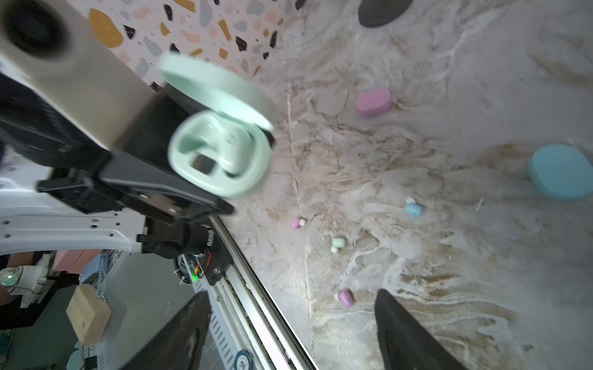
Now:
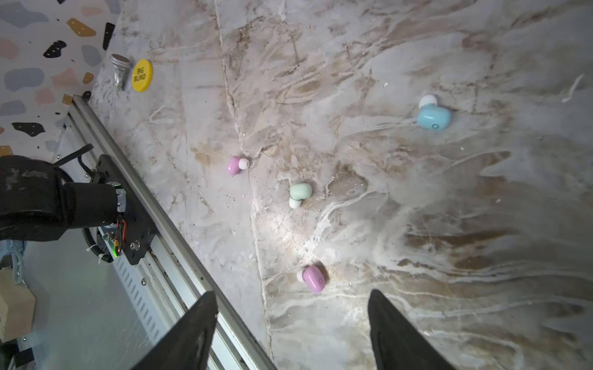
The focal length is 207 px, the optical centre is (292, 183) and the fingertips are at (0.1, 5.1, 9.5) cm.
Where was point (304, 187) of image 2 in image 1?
[341, 240]
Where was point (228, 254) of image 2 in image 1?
[285, 281]
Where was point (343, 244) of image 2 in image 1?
[364, 278]
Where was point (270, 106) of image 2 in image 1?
[321, 190]
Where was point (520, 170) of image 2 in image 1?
[459, 242]
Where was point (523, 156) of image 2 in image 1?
[460, 235]
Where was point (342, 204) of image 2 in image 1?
[364, 253]
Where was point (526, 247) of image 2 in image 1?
[465, 285]
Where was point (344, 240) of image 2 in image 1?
[365, 275]
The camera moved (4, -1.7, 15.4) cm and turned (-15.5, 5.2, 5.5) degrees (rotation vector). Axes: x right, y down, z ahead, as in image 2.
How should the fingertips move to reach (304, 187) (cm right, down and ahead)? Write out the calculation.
In image 1: (341, 240)
Lens distortion: small
Without the rotation = (341, 240) rotated by (15.5, -5.2, -5.5) degrees = (323, 178)
Disparity in x = 323 - 304 = 19 px
Pixels from centre = 323 - 292 = 31 px
Depth = (focal length × move right - pixels from centre × move ahead) / disparity = (207 × 4 - 31 × 15.4) / 19 = (828 - 477.4) / 19 = 350.6 / 19 = 18.5 cm
Right of the camera = (x - centre x) × depth / focal length = (304 - 292) × 18.5 / 207 = 1.1 cm
Down from the camera = (y - centre y) × depth / focal length = (187 - 183) × 18.5 / 207 = 0.4 cm
Offset = (right, down, depth) - fingertips = (1.1, 0.4, 18.5) - (0.1, 5.1, 9.5) = (1.0, -4.7, 9.0) cm
If I closed now, would that point be between the fingertips? no
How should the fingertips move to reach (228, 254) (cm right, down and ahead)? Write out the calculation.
In image 1: (285, 281)
Lens distortion: small
Without the rotation = (285, 281) rotated by (15.5, -5.2, -5.5) degrees = (274, 220)
Disparity in x = 274 - 228 = 46 px
Pixels from centre = 274 - 292 = -18 px
Depth = (focal length × move right - pixels from centre × move ahead) / disparity = (207 × 4 - (-18) × 15.4) / 46 = (828 - (-277.2)) / 46 = 1105.2 / 46 = 24.0 cm
Right of the camera ≈ -7.4 cm
Down from the camera ≈ 7.6 cm
Offset = (right, down, depth) - fingertips = (-7.4, 7.6, 24.0) - (0.1, 5.1, 9.5) = (-7.5, 2.5, 14.5) cm
If I closed now, would that point be between the fingertips? no
